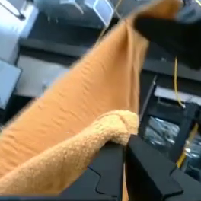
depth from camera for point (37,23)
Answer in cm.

457.4 cm.

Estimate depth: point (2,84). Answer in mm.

4276 mm.

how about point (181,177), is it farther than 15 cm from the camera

No.

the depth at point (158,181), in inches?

2.5 in.

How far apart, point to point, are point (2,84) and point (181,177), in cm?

456.7 cm.

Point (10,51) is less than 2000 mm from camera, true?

No.

